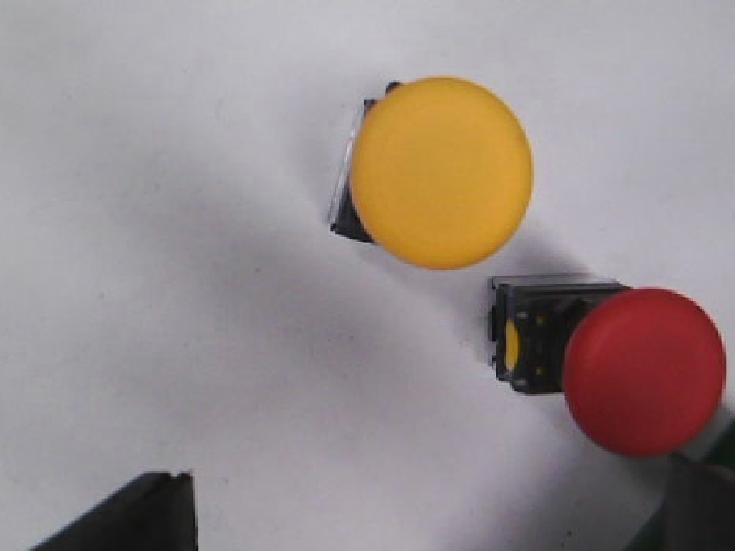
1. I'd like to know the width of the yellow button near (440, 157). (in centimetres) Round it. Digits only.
4
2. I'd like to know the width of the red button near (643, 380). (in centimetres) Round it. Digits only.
4
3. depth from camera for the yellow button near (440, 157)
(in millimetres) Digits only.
156
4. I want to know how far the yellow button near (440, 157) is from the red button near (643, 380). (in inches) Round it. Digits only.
3
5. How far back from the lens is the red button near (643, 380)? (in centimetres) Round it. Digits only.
17
